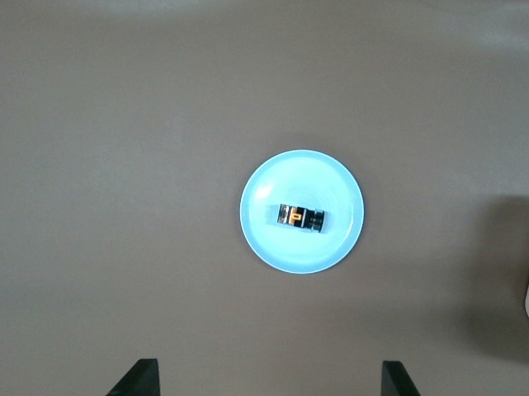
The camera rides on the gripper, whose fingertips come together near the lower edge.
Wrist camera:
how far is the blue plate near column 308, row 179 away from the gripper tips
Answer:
About 441 mm
